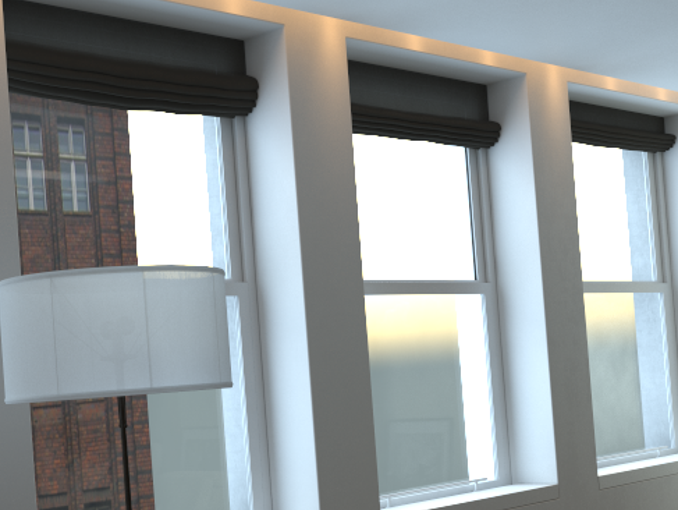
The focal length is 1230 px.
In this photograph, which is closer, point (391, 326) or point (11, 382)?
point (11, 382)

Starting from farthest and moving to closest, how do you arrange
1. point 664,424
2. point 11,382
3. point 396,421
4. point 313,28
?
point 664,424, point 396,421, point 313,28, point 11,382

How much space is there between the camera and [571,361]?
7067mm

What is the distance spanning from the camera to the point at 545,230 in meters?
7.03

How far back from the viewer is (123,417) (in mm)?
3819

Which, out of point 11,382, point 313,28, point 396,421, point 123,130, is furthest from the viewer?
point 396,421

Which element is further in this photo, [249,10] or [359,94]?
[359,94]

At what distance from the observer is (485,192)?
7214 mm

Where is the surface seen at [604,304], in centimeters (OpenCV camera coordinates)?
(172, 32, 797)

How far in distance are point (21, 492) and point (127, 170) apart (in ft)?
5.27

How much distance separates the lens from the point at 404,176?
6.80 metres

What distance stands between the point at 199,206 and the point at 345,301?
0.81 metres

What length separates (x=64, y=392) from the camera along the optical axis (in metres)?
3.50

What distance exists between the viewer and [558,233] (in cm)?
712

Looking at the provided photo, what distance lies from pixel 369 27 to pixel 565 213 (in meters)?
1.77

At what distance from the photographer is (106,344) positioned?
350 cm

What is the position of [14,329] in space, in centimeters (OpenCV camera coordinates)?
(-95, 22, 362)

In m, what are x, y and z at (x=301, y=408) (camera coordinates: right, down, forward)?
(-0.17, 0.71, 5.66)

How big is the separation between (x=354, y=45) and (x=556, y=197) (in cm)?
166

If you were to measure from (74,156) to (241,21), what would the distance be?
997mm

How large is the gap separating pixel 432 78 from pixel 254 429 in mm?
2326

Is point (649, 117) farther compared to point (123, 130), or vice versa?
point (649, 117)

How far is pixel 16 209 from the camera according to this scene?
468cm
